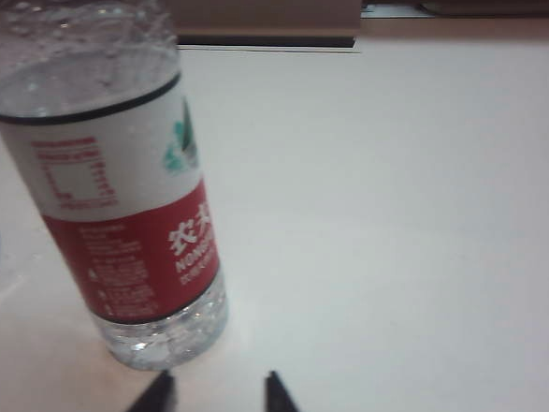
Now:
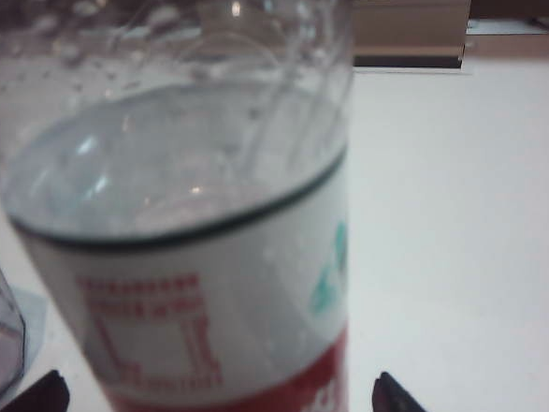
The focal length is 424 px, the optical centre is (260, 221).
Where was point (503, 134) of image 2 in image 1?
[375, 100]
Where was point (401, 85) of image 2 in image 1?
[304, 61]
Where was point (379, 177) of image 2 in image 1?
[275, 134]
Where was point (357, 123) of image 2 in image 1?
[264, 92]
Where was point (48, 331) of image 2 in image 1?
[3, 255]
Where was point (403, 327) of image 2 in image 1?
[277, 233]
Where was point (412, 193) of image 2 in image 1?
[299, 145]
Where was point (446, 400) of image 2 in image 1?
[299, 272]
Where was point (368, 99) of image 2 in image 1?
[275, 73]
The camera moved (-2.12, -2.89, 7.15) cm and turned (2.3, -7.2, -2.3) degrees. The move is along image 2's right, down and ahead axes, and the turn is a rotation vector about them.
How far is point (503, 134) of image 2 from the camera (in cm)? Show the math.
Match in image 1: (375, 100)
Lens distortion: small
Corrected for the turn = (375, 100) rotated by (-2.3, 7.2, 2.3) degrees = (438, 119)
Disparity in x = 438 − 503 = -65 px
Pixels from centre = 438 − 260 = 178 px
Depth = (focal length × move right − pixels from centre × move ahead) / disparity = (424 × (-2.12) − 178 × 7.15) / (-65) = (-898.88 − 1272.7) / (-65) = -2171.58 / (-65) = 33.4 cm
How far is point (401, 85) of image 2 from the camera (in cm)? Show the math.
Match in image 1: (304, 61)
Lens distortion: small
Corrected for the turn = (304, 61) rotated by (-2.3, 7.2, 2.3) degrees = (364, 80)
Disparity in x = 364 − 401 = -37 px
Pixels from centre = 364 − 260 = 104 px
Depth = (focal length × move right − pixels from centre × move ahead) / disparity = (424 × (-2.12) − 104 × 7.15) / (-37) = (-898.88 − 743.6) / (-37) = -1642.48 / (-37) = 44.4 cm
